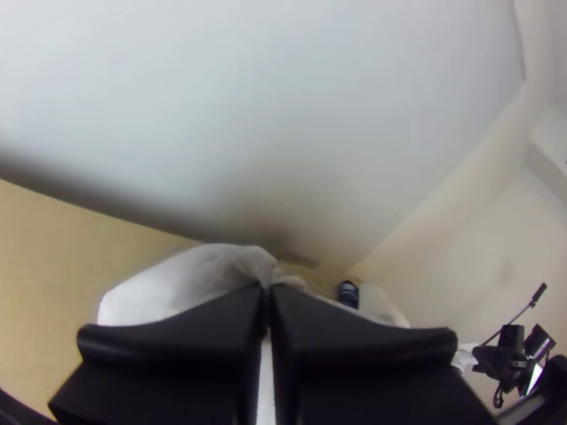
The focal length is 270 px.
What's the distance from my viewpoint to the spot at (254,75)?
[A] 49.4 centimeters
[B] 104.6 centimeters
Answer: A
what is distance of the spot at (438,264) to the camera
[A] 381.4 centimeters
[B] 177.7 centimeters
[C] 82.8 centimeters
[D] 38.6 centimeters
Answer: B
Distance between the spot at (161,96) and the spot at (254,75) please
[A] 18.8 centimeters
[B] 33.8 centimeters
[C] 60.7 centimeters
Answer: A
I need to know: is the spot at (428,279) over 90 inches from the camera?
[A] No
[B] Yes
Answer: A
